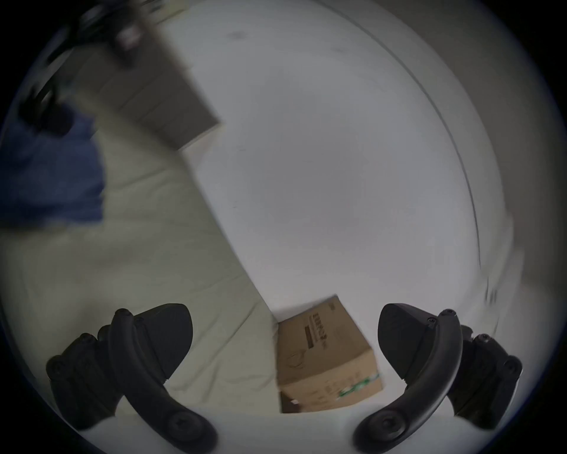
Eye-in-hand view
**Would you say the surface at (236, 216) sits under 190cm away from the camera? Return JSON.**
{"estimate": true}

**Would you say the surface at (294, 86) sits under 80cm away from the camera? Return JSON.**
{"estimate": false}

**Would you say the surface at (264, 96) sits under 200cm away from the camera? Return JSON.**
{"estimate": true}

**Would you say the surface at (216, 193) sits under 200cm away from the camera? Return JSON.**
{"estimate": true}

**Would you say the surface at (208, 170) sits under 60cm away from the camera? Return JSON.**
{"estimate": false}

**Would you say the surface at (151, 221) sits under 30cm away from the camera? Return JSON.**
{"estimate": false}

